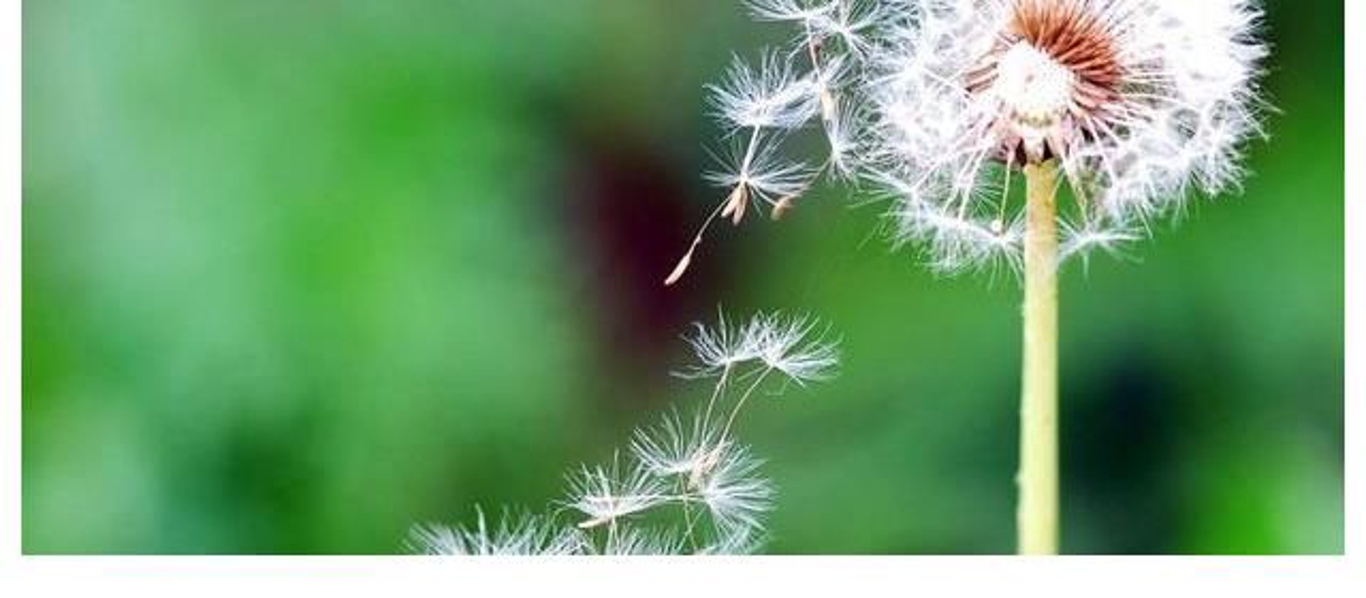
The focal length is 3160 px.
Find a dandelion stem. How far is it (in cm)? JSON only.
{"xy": [1038, 366], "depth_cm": 30.9}
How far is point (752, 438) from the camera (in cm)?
37.8
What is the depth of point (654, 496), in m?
0.354
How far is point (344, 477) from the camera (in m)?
0.398
